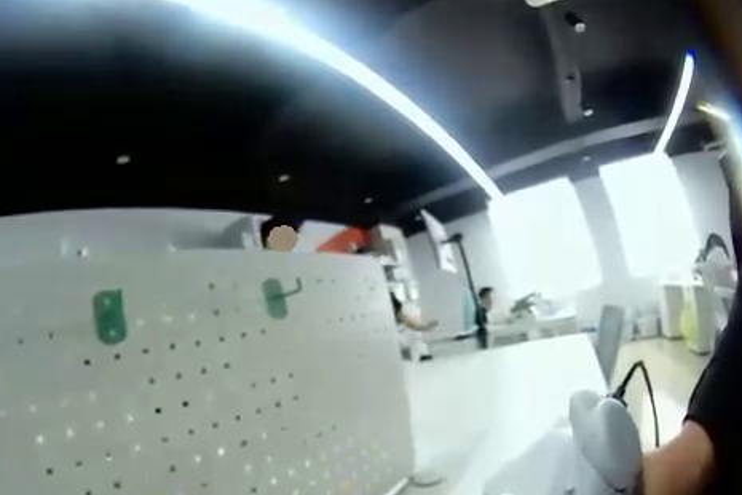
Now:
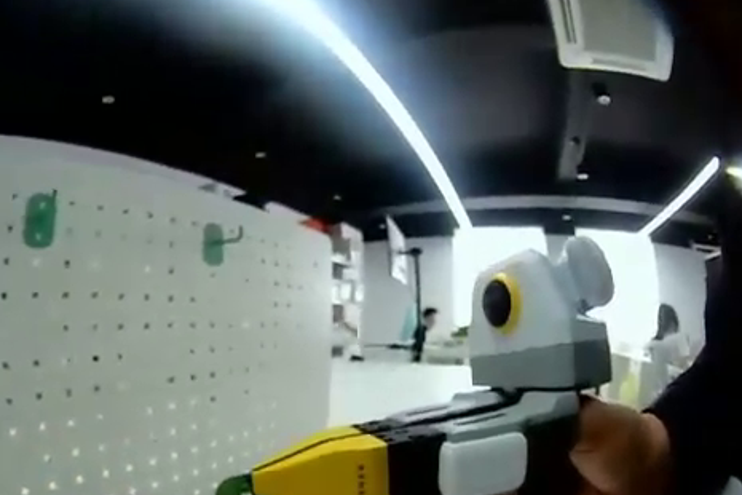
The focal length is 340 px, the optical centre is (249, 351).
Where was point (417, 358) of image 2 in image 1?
[483, 343]
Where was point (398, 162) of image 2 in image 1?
[416, 151]
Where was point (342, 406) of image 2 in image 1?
[421, 411]
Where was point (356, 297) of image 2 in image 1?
[412, 295]
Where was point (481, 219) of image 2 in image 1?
[509, 185]
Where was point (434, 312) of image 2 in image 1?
[489, 290]
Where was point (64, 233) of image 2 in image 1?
[136, 324]
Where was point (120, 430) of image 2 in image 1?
[225, 491]
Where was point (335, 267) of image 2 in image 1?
[386, 270]
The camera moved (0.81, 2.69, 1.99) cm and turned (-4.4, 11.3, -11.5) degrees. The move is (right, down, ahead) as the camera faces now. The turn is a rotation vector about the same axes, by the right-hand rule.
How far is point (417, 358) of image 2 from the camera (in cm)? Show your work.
In image 1: (483, 343)
Lens distortion: too large to triangulate
Estimated depth ≈ 200.9 cm
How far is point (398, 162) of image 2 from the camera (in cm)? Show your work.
In image 1: (416, 151)
Lens distortion: too large to triangulate
Estimated depth ≈ 320.5 cm
